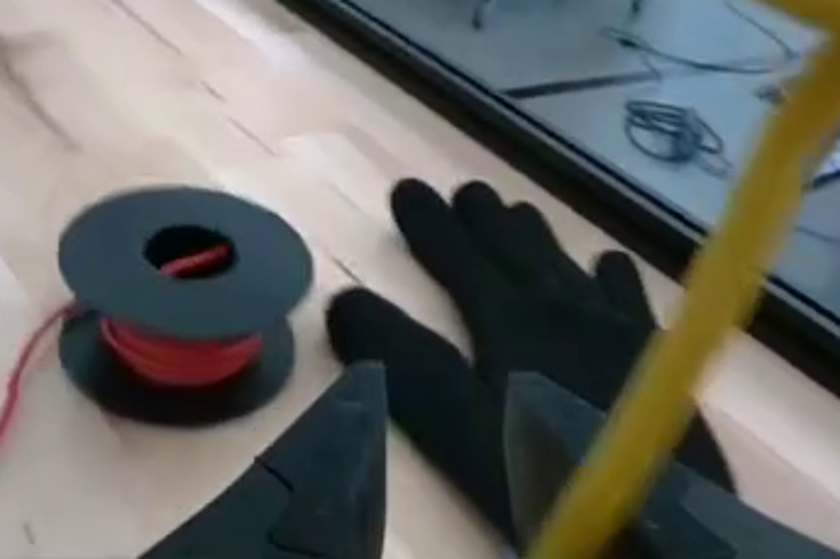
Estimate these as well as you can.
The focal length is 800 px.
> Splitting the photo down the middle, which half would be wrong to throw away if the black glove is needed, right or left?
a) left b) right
b
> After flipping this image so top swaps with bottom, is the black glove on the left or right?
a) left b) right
b
